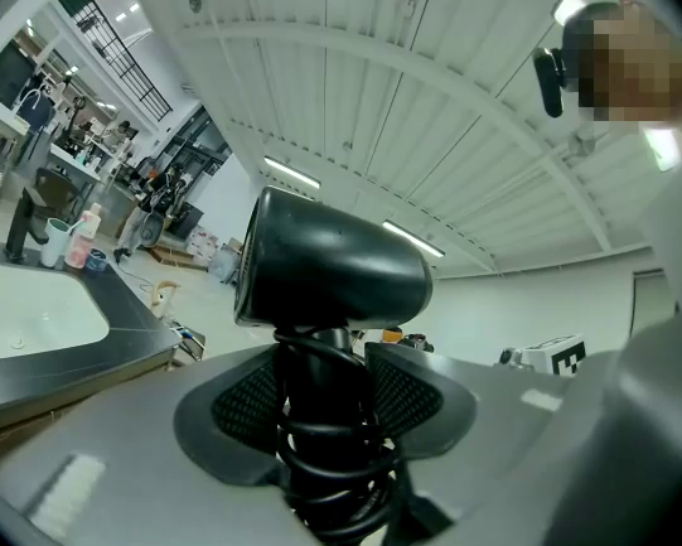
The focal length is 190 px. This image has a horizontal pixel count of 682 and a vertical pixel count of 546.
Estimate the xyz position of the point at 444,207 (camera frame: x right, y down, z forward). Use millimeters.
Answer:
(1494, -910, 2469)

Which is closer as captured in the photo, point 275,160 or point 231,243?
point 275,160

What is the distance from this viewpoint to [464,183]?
1.868 meters

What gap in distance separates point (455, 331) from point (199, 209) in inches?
266.77

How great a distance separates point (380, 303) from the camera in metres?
0.108

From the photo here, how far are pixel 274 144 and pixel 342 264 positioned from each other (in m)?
3.740

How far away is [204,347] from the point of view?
3.356ft

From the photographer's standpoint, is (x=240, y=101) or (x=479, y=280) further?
(x=479, y=280)

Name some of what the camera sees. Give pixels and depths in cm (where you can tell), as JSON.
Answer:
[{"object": "counter", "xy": [119, 344]}, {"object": "dryer", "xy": [334, 266], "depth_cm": 9.4}]

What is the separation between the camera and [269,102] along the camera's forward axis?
1.909m

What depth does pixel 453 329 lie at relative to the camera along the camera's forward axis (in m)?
3.767

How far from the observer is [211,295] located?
2.906 meters

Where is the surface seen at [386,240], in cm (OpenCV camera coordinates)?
(2.7, -1.9, 11.2)

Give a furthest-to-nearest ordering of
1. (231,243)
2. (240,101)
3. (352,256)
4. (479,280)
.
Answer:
1. (231,243)
2. (479,280)
3. (240,101)
4. (352,256)

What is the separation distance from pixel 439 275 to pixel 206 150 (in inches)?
302.89

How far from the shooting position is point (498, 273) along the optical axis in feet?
9.231

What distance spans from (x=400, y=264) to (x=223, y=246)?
464.3 centimetres

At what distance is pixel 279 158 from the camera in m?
3.216
